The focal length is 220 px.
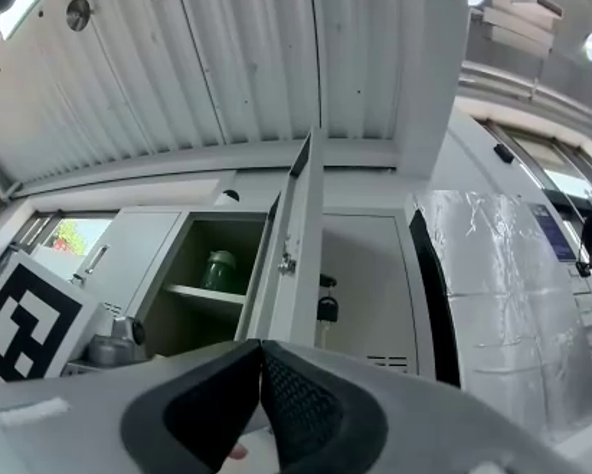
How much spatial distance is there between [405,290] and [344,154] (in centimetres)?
112.7

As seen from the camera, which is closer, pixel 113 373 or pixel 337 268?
pixel 113 373

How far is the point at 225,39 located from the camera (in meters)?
0.969

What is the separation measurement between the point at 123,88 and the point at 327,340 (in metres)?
2.028

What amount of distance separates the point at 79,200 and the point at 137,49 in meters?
1.830

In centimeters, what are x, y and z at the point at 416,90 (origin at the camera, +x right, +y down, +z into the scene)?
(63.4, -73.2, 93.7)

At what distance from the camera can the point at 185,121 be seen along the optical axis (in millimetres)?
1391

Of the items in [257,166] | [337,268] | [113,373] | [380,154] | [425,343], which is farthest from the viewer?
[257,166]

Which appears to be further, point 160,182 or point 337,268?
point 160,182

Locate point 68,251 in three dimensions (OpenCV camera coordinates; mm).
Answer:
(-2359, 160, 1558)

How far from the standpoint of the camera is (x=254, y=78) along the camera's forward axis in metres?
1.162

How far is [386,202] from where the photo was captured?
1176mm

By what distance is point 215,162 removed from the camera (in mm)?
1449

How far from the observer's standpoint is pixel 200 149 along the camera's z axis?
5.053ft

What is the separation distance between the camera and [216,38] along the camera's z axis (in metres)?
0.959

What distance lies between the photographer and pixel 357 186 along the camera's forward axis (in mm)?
1284

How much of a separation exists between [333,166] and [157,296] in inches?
50.78

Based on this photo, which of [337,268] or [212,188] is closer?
[337,268]

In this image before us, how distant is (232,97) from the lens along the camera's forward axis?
4.111 feet

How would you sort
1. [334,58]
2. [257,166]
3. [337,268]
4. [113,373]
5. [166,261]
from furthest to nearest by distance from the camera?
[257,166] > [334,58] > [166,261] > [337,268] > [113,373]

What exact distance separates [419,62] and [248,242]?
1.167m

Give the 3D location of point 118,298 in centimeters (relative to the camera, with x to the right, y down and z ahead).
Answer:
(-41.2, 15.0, 40.3)

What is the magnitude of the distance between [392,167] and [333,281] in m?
1.228
